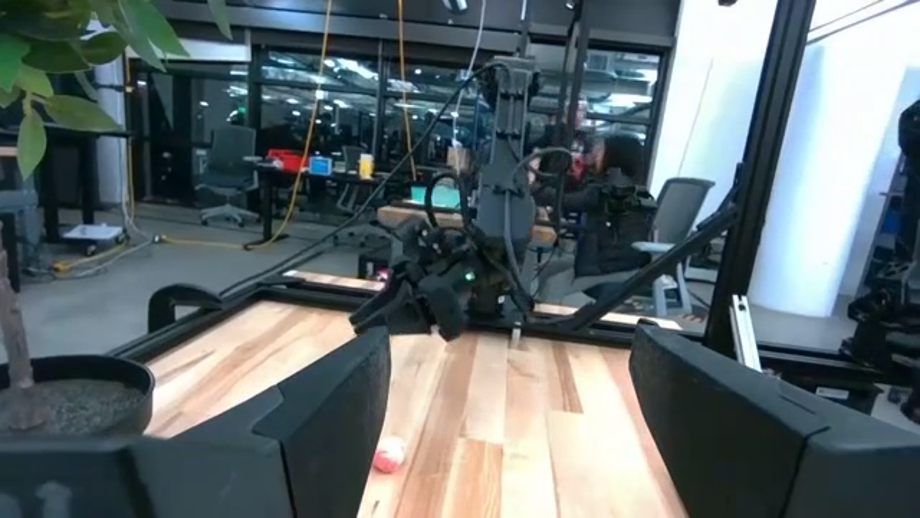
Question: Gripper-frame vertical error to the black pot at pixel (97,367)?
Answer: 122 millimeters down

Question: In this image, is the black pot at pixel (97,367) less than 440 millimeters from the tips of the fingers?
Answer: yes

